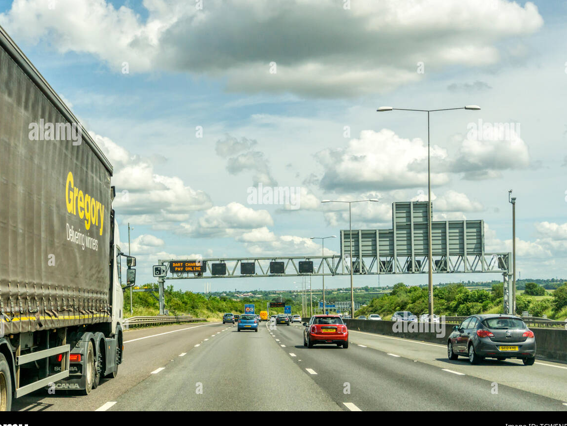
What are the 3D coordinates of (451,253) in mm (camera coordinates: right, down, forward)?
(14807, 3537, 62153)

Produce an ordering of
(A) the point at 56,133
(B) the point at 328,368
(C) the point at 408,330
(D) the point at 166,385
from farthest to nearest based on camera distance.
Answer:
1. (C) the point at 408,330
2. (B) the point at 328,368
3. (D) the point at 166,385
4. (A) the point at 56,133

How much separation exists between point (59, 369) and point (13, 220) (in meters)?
3.99

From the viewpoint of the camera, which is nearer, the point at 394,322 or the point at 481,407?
the point at 481,407

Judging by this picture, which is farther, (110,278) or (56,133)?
(110,278)

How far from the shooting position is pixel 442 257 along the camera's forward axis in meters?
64.4

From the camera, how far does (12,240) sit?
8072 mm

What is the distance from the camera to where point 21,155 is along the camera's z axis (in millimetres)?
8463

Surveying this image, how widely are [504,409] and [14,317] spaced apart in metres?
6.99

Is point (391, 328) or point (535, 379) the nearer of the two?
point (535, 379)

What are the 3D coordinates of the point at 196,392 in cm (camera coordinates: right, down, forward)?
(-159, 326, 1275)

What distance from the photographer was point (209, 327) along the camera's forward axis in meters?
65.2

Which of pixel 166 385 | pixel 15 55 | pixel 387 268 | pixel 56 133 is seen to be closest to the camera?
pixel 15 55

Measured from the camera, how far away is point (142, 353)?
2441cm

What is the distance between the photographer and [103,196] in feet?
46.5

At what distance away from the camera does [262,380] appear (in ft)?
49.7

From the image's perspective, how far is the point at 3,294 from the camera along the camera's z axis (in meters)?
7.73

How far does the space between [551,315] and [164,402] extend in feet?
220

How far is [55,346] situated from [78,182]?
8.97 feet

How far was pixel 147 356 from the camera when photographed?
2309 centimetres

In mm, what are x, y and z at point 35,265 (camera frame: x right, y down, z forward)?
(-3212, 673, 9067)
